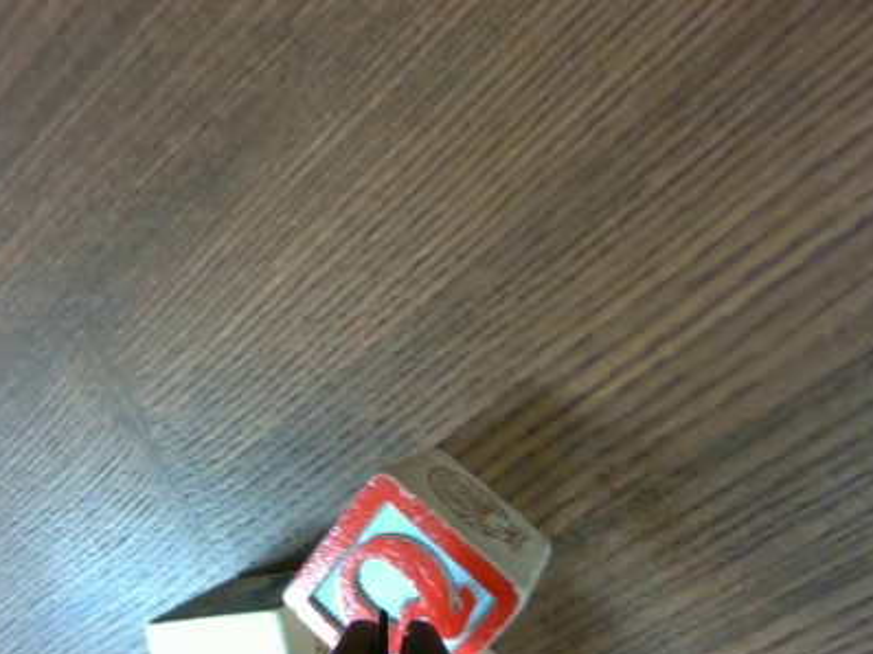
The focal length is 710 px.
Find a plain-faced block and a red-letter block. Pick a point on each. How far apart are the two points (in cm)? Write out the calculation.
Plain-faced block: at (235, 650), depth ≈ 12.2 cm
Red-letter block: at (431, 556), depth ≈ 10.9 cm
Gap across the image ≈ 3.8 cm
Depth gap = 12.2 - 10.9 = 1.3 cm
Straight-line distance = √(gap across the image² + depth gap²) = √(3.8² + 1.3²) = 4.0 cm
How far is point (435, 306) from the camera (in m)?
0.137
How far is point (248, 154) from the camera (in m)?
0.149
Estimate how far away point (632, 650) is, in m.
0.129
